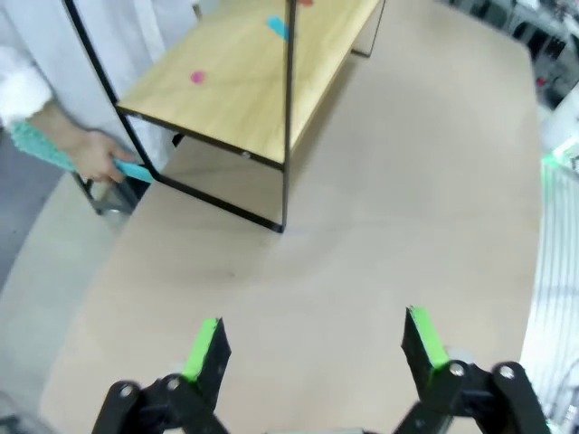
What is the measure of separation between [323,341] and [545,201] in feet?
2.211

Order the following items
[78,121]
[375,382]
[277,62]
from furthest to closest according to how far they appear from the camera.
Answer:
[78,121] > [375,382] > [277,62]

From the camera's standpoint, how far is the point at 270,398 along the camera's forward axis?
342 millimetres

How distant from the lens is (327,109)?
0.512 metres

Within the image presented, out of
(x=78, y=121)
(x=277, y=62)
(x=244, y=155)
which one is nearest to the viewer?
(x=244, y=155)

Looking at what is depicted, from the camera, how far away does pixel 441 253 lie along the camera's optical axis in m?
0.424

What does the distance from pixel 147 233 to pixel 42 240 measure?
1.344 metres

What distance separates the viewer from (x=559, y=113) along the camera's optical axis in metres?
0.631

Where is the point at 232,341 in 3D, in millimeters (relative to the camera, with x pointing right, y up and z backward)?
(-72, -140, -367)

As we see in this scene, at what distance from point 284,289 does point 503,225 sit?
35.5cm

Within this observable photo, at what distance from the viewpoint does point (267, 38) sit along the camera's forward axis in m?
0.344

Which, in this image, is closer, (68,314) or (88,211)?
(68,314)

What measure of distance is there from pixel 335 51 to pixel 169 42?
338mm

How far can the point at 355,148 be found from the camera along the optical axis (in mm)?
483

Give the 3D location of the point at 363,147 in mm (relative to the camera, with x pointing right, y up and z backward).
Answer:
(106, 114, -485)

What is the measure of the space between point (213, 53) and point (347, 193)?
255 millimetres

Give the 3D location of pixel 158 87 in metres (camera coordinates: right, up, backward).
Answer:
(-0.144, 0.144, -0.310)

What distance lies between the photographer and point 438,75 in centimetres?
56.7

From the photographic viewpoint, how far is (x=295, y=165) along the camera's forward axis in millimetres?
467

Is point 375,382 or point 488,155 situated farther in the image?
point 488,155

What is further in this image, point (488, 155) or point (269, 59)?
point (488, 155)

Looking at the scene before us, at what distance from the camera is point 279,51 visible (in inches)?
13.23

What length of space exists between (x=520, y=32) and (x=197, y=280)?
7.896 feet
